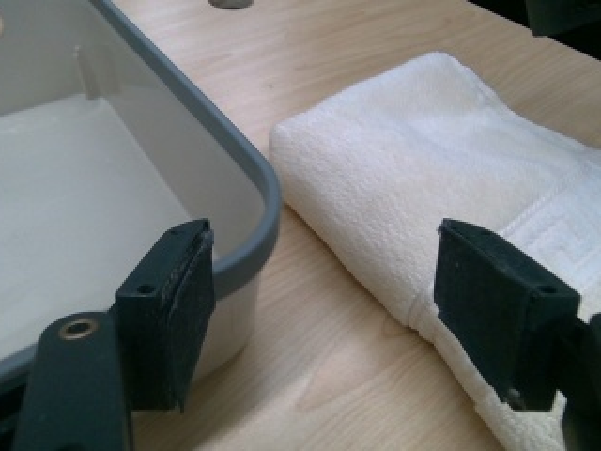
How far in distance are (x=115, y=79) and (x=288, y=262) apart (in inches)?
6.77

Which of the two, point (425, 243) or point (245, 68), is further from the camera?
point (245, 68)

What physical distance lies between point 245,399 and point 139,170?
6.41 inches

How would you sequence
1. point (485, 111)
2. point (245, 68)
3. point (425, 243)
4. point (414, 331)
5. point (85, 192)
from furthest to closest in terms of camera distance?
point (245, 68) → point (485, 111) → point (85, 192) → point (414, 331) → point (425, 243)

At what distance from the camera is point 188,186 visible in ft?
0.73

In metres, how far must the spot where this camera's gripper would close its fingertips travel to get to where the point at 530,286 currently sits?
0.06

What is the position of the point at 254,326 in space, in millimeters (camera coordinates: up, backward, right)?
(-50, -200, -23)

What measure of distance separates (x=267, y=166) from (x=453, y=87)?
18.2 cm

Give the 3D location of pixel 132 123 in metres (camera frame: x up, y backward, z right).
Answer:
(0.070, -0.273, -0.115)

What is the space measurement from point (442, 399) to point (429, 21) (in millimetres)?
403

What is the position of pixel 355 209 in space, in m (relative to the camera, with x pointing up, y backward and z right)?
(0.008, -0.204, 0.027)

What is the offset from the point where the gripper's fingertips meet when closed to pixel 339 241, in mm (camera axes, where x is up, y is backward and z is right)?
(-1, -99, 15)

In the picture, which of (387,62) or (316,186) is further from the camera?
(387,62)

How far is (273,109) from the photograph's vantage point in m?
0.32

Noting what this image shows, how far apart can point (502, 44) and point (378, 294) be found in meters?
0.35

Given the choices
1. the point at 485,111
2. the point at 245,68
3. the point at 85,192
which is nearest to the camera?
the point at 85,192

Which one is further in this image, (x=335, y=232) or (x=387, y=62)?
(x=387, y=62)

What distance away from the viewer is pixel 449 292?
97mm

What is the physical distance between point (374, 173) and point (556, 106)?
0.25 m

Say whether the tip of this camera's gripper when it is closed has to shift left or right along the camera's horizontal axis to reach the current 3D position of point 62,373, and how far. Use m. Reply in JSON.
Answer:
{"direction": "left", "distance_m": 0.038}

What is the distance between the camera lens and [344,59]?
1.249ft

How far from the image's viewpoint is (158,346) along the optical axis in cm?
6.9

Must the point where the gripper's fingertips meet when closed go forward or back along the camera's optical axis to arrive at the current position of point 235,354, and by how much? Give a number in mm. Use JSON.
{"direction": "forward", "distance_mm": 76}

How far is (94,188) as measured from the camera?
0.25m

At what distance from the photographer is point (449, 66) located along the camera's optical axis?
27.9cm

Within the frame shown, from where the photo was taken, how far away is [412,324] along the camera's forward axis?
197 mm

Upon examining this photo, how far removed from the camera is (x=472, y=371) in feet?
0.57
